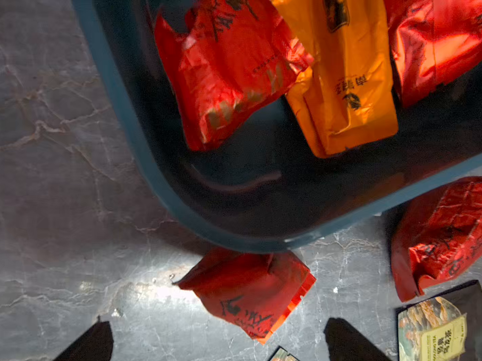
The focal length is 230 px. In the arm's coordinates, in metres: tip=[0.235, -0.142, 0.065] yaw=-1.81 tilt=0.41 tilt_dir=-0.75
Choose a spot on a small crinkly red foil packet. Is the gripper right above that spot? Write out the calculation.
Small crinkly red foil packet: at (248, 292)
Going straight down, the gripper lands at: (214, 312)
Gap right in the image ≈ 0.015 m
Gap up in the image ≈ 0.011 m
Image right, in the arm's axes = (cos(yaw), sin(yaw)) = (cos(-1.81), sin(-1.81)) = (-0.237, -0.972)
Image up, in the arm's axes = (-sin(yaw), cos(yaw)) = (0.972, -0.237)
Move = gap right * image right + gap up * image up = 0.015 * (-0.237, -0.972) + 0.011 * (0.972, -0.237) = (0.007, -0.017) m
Target = tip + move = (0.235, -0.142) + (0.007, -0.017) = (0.242, -0.159) m
Distance to move = sqrt(0.007^2 + (-0.017)^2) = 0.018 m
Lined up (within 0.02 m)? 0.018 < 0.02, so yes
